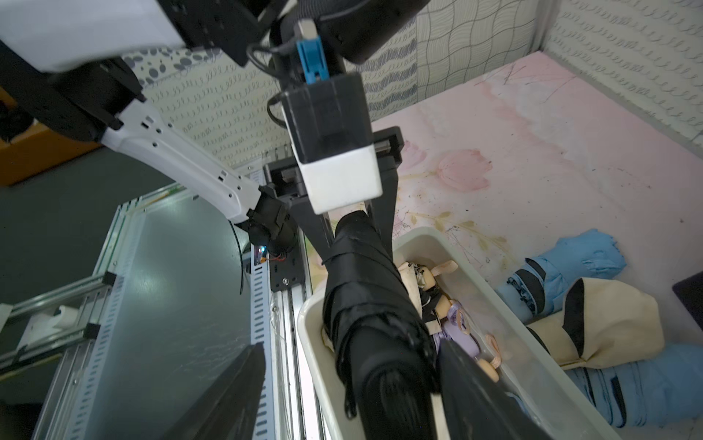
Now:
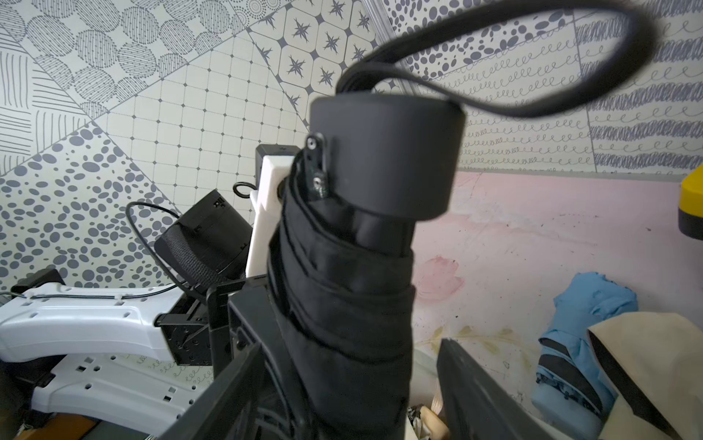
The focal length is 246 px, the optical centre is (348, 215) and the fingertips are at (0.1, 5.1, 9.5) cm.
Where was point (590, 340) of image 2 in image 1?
[572, 283]
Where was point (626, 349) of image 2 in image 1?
[596, 301]
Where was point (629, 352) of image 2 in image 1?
[596, 303]
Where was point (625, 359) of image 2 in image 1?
[590, 305]
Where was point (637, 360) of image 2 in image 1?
[597, 309]
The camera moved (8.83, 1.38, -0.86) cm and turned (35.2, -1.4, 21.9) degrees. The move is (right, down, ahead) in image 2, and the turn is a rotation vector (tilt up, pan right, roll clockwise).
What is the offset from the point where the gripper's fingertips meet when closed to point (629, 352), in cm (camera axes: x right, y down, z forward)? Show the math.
In image 1: (596, 303)
Lens distortion: small, but non-square pixels can throw off triangulation
Depth by eye ≈ 20.2 cm
Right of the camera ≈ 23.2 cm
Down from the camera ≈ 10.6 cm
Offset = (right, down, depth) − fingertips = (23.2, 10.6, 20.2) − (0.1, 5.1, 9.5) = (23.1, 5.5, 10.7) cm
Would closing now pinch that exact spot? no
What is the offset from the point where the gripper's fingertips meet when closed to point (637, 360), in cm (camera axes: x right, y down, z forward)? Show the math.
In image 1: (597, 309)
Lens distortion: small, but non-square pixels can throw off triangulation
Depth by eye ≈ 19.8 cm
Right of the camera ≈ 23.4 cm
Down from the camera ≈ 10.9 cm
Offset = (right, down, depth) − fingertips = (23.4, 10.9, 19.8) − (0.1, 5.1, 9.5) = (23.3, 5.8, 10.3) cm
Would closing now pinch that exact spot? no
